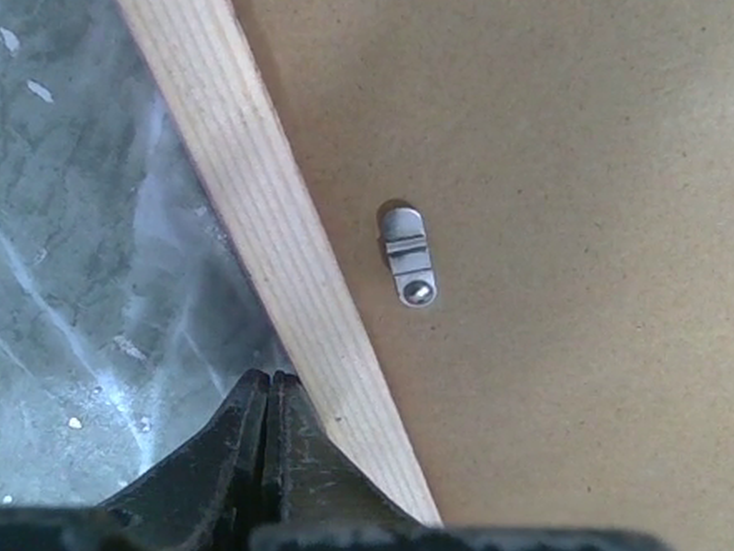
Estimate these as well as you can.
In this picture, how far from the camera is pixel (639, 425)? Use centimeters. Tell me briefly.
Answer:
Somewhere near 17.6 cm.
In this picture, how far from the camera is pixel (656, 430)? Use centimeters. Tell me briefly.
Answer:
Somewhere near 17.7 cm.
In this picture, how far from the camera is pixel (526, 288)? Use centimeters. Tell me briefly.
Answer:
Somewhere near 15.9 cm.
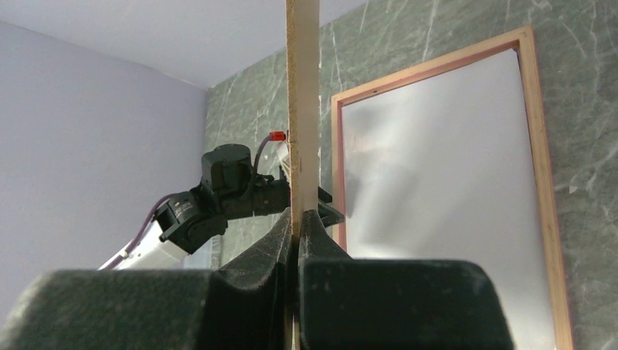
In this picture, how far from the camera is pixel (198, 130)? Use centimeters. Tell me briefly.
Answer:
Somewhere near 103.0 cm.
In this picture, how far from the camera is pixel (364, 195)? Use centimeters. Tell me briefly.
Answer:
Somewhere near 56.8 cm.
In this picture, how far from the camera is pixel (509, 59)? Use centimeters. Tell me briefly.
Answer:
Somewhere near 42.9 cm.
